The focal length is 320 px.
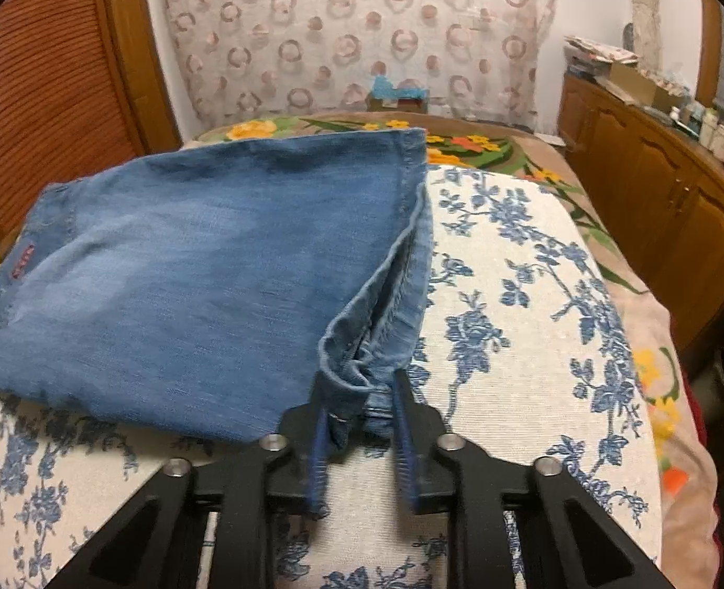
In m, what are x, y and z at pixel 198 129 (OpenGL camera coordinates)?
(-1.111, 1.130, -1.801)

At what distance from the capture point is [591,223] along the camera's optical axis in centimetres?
61.2

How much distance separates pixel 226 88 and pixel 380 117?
119.3cm

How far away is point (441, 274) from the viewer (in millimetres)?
165

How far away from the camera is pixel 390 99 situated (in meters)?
1.47

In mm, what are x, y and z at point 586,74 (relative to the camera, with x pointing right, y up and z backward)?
(1165, 1144, -1072)

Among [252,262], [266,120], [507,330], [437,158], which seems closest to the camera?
[507,330]

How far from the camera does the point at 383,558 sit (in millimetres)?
82

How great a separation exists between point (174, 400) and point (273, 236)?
0.10m

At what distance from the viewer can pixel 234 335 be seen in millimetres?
129

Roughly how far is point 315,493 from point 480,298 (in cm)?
12.2

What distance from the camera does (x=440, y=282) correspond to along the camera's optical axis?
16.2cm

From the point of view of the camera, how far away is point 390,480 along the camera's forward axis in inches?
4.03

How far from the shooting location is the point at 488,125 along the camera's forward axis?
1.07 metres

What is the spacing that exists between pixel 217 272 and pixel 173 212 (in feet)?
0.28

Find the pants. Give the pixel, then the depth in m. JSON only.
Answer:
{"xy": [200, 288], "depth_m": 0.146}

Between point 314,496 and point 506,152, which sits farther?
point 506,152

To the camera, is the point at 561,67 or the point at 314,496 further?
the point at 561,67

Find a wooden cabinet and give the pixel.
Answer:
(682, 214)
